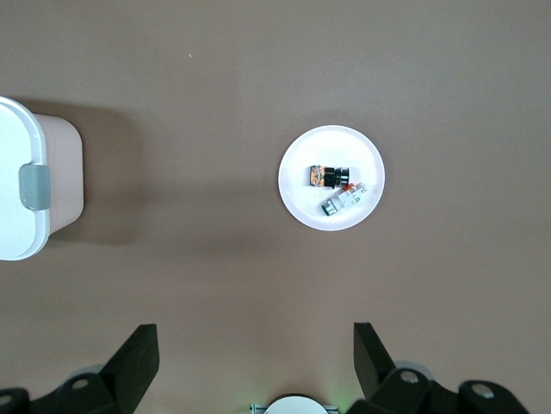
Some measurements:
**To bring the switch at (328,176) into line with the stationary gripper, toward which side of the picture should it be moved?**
left

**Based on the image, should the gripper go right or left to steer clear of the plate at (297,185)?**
left

